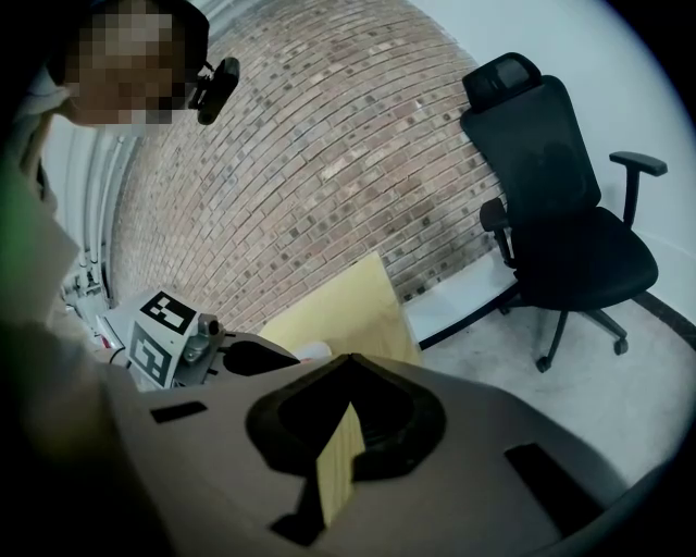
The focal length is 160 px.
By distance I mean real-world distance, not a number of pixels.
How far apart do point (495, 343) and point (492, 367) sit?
0.435 ft

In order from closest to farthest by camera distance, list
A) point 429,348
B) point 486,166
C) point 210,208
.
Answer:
point 486,166 → point 210,208 → point 429,348

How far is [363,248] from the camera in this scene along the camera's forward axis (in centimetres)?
76.4

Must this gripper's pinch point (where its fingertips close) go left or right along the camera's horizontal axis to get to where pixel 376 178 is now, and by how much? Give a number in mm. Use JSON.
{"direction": "right", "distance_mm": 123}

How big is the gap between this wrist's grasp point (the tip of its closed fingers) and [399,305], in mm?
156

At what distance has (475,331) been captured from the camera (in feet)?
2.582

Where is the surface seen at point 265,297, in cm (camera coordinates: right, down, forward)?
(-49.4, 14.6, 89.8)

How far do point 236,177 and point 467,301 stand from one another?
136.8cm

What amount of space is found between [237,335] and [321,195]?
653mm

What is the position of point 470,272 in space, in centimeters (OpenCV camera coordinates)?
(63.5, -0.1, 75.2)

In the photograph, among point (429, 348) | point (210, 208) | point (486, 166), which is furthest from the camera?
point (429, 348)

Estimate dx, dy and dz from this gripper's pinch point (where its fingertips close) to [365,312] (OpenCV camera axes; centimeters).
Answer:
(3.5, 1.6, 17.2)

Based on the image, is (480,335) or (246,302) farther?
(246,302)

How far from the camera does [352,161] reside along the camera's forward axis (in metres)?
0.622

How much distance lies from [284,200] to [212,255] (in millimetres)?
577

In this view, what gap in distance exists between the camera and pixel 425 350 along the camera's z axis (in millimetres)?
911

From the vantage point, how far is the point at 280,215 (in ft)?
2.370

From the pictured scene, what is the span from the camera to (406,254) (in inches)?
30.09

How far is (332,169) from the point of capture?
2.093 ft

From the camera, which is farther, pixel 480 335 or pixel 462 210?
pixel 480 335

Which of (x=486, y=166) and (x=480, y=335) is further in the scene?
(x=480, y=335)

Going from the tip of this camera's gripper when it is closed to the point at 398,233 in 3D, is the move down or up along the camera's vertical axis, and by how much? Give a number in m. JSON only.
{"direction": "up", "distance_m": 0.235}

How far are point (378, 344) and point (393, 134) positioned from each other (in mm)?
791

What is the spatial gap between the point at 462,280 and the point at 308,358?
2.780ft

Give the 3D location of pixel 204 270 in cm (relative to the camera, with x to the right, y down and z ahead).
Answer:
(-92.9, -1.5, 85.2)

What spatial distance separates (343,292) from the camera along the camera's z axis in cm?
43.5

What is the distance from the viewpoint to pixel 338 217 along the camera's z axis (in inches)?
28.17
